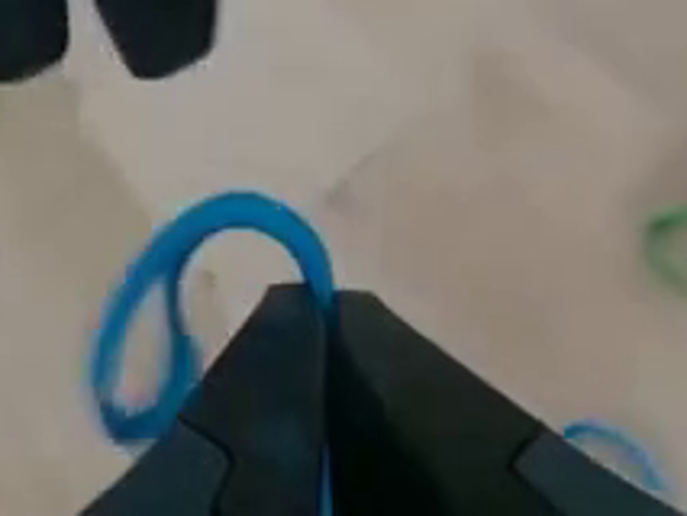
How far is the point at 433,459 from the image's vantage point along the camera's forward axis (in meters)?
0.072

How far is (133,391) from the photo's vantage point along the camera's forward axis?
13.32 inches

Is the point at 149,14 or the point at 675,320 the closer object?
the point at 149,14

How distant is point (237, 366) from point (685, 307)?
24.0 cm

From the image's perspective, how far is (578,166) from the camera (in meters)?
0.324

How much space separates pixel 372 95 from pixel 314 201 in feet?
0.137

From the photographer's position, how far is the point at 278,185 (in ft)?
1.149

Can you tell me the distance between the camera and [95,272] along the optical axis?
1.178 feet

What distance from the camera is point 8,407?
35.1 centimetres

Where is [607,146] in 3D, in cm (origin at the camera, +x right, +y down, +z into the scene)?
(7.9, -3.4, 32.3)

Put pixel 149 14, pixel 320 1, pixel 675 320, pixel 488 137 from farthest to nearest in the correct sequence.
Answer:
pixel 320 1, pixel 488 137, pixel 675 320, pixel 149 14

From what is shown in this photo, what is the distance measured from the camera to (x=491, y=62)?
1.126 ft

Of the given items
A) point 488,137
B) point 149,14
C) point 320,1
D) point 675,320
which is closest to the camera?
point 149,14

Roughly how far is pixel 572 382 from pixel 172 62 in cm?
21.0

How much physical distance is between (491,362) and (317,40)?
0.130m

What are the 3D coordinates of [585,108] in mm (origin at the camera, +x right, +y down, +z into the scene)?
(74, -47, 329)

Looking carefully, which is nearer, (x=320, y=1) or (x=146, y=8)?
(x=146, y=8)

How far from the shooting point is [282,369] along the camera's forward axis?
0.085 m

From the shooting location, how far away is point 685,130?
12.52 inches

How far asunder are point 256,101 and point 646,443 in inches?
6.58

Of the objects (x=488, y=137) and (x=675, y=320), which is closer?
(x=675, y=320)

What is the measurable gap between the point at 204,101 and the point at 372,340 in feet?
0.948

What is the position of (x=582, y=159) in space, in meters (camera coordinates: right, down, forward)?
(0.071, -0.030, 0.324)
